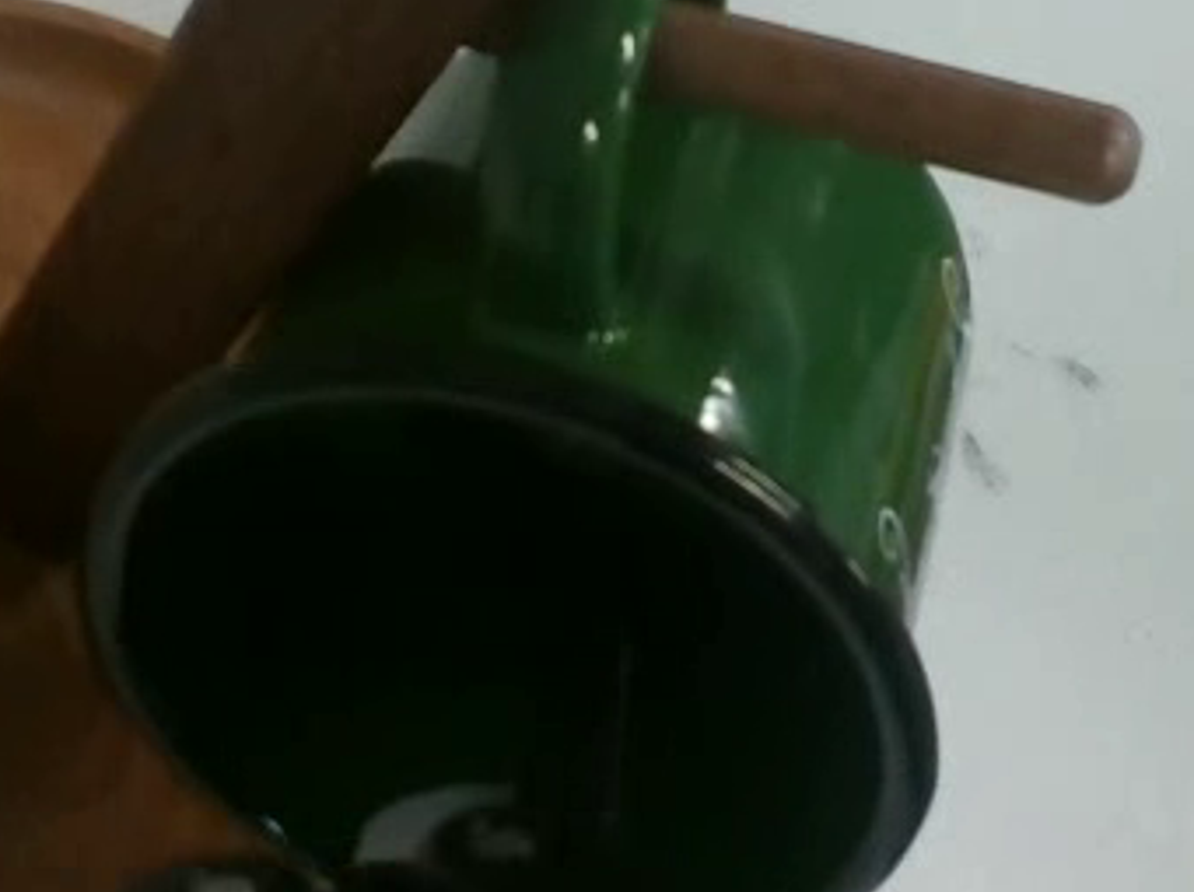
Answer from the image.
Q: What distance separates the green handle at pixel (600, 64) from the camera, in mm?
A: 197 mm
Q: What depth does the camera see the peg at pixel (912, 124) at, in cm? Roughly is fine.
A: 20 cm
